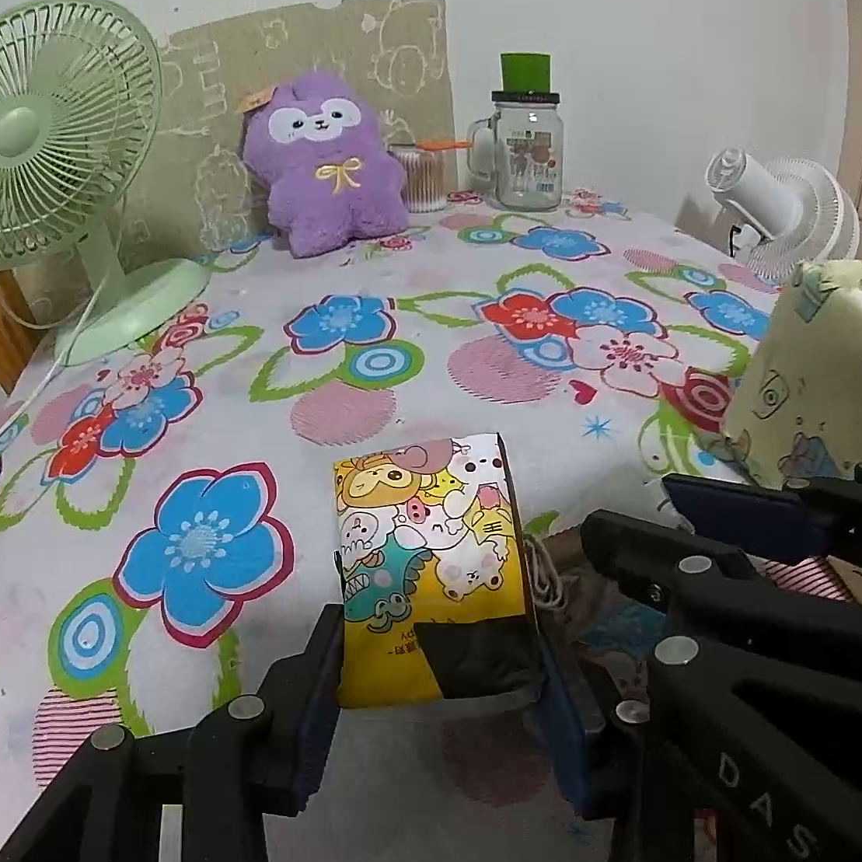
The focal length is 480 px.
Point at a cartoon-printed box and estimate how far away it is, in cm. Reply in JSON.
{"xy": [431, 567], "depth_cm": 11.3}
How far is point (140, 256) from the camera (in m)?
0.43
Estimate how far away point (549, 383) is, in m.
0.24
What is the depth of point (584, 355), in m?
0.25
